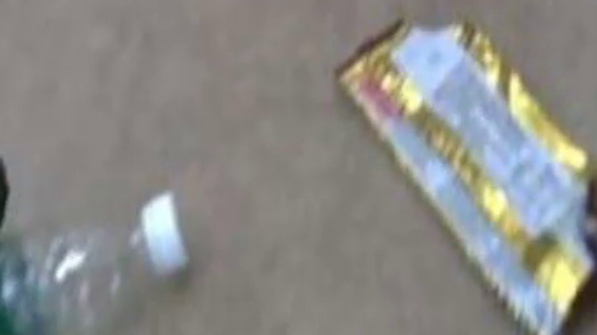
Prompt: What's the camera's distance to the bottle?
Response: It's roughly 0.449 m from the lens.

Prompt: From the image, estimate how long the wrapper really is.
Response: 0.178 m, roughly.

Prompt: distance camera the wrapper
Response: Around 0.437 m.

